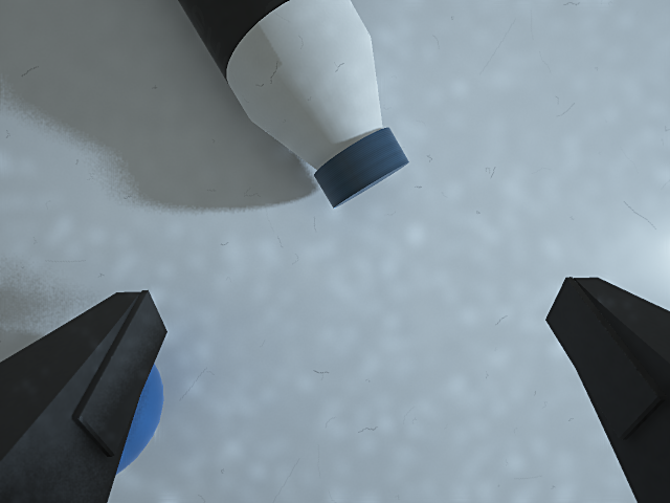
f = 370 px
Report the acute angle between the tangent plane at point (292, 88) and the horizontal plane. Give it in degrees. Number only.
38
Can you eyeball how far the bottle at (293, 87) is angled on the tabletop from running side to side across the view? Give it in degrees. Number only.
59
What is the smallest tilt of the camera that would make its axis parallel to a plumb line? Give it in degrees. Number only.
9
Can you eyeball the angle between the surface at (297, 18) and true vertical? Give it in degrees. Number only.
88
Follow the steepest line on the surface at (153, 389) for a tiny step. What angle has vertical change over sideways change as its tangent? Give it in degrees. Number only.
83
